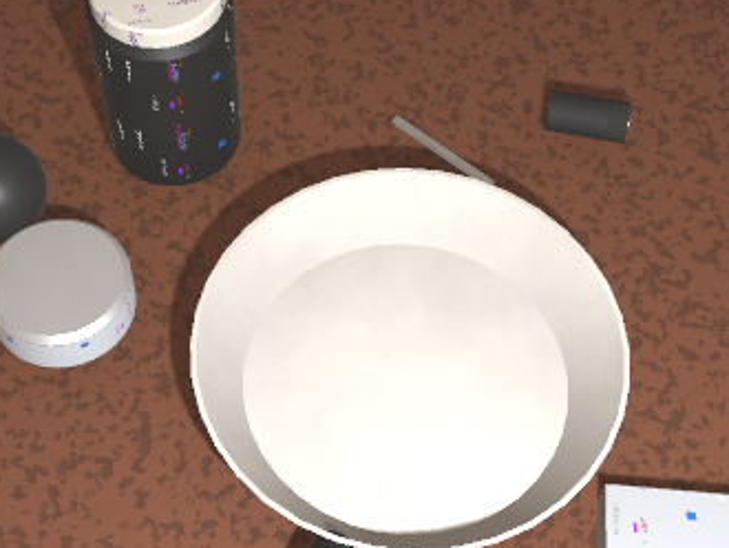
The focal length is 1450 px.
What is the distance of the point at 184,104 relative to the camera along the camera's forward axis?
0.825 meters

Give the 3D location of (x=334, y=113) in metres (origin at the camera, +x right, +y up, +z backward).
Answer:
(-0.019, 0.103, -0.931)

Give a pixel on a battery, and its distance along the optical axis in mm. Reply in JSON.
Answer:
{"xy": [588, 116], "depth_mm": 907}

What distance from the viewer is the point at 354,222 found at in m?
0.863

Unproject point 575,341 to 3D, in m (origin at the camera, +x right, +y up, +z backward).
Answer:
(0.120, -0.039, -0.832)

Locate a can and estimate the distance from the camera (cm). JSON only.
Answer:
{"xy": [60, 292], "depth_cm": 81.3}

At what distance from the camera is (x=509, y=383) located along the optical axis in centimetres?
82.9

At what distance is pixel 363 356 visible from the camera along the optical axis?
0.834m

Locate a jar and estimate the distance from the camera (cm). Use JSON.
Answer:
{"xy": [166, 56], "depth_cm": 78.8}

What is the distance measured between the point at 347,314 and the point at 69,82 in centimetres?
25.1

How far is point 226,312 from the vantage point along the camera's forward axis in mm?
819

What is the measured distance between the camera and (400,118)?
923 mm

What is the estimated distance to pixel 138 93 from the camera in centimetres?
81.5

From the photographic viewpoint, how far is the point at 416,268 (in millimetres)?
867
